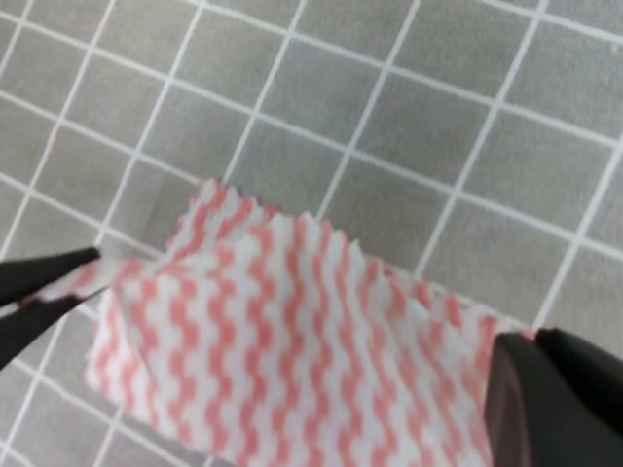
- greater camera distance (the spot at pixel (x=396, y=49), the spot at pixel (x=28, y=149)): the spot at pixel (x=28, y=149)
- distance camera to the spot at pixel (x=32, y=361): 11 in
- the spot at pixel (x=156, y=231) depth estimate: 11 in
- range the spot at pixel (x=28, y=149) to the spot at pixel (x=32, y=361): 4 in
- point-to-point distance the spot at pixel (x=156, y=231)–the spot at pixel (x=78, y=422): 4 in
